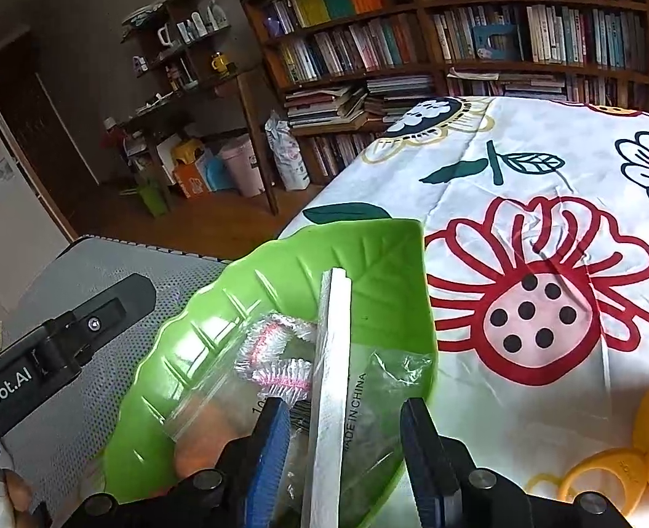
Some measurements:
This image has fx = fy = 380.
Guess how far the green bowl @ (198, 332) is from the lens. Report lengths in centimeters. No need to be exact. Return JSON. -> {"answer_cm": 23}
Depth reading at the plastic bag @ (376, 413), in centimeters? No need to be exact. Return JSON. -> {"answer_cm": 14}
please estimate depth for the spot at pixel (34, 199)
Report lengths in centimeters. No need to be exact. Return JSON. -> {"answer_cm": 232}
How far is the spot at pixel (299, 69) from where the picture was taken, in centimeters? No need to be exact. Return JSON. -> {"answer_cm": 162}
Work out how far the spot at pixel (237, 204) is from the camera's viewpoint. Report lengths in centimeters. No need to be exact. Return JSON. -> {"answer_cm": 218}
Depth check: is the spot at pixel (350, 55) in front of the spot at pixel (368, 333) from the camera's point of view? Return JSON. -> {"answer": false}
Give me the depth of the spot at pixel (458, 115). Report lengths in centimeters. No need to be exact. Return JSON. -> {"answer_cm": 41}
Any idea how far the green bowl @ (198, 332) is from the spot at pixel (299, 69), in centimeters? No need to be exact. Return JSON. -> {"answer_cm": 169}
